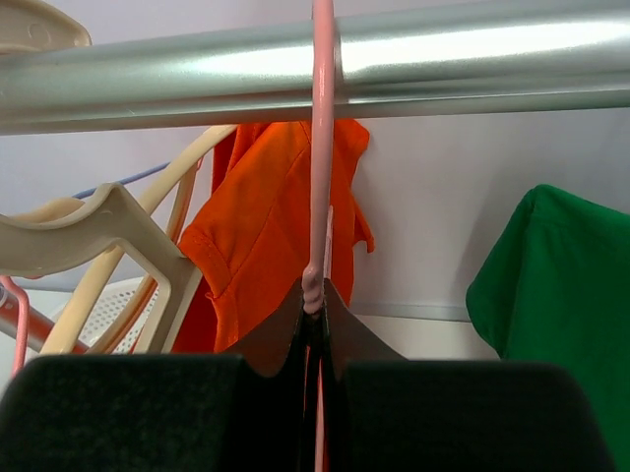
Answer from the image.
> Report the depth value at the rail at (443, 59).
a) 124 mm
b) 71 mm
b)
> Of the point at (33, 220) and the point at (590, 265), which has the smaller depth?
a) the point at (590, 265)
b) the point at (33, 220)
b)
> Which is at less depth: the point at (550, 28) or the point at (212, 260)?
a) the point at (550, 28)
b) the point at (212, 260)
a)
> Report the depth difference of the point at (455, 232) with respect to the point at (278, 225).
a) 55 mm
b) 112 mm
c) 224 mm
c)
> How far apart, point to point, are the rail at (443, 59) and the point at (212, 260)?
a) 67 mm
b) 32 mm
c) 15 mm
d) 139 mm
d)
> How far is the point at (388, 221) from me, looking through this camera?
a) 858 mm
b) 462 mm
b)
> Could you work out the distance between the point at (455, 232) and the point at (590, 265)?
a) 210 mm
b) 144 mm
a)
